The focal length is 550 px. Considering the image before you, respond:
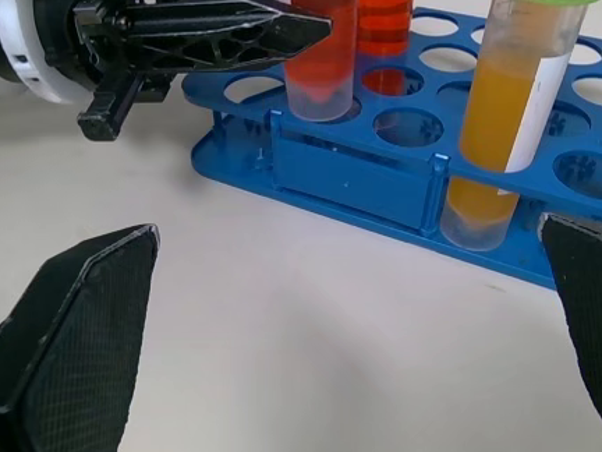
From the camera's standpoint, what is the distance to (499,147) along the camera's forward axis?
193mm

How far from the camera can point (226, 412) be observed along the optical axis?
0.605 feet

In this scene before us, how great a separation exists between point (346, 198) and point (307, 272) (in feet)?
0.120

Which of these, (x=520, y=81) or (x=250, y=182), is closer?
(x=520, y=81)

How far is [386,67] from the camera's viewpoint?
0.257 meters

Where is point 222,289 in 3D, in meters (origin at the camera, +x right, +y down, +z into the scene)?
(-0.032, 0.025, 0.222)

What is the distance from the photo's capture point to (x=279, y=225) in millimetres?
248

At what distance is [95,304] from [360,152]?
0.162 meters

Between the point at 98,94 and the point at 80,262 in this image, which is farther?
the point at 98,94

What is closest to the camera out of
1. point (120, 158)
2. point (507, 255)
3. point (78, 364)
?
point (78, 364)

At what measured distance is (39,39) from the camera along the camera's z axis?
0.201 metres

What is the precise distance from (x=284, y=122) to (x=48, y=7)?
9.7 centimetres

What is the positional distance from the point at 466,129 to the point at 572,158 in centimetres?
4.6

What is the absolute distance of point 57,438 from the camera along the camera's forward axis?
6.3cm

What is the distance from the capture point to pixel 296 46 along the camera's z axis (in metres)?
0.191

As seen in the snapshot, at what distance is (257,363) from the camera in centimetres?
19.7

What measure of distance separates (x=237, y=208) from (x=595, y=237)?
0.190 m

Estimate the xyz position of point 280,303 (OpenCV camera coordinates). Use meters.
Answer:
(-0.008, 0.030, 0.217)

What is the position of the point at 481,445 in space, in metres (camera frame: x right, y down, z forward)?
(0.057, 0.069, 0.175)

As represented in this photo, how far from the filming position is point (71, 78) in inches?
8.46

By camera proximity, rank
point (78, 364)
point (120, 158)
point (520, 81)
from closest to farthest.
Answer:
point (78, 364), point (520, 81), point (120, 158)

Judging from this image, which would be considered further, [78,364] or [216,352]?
[216,352]

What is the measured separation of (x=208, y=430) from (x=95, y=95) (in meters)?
0.124
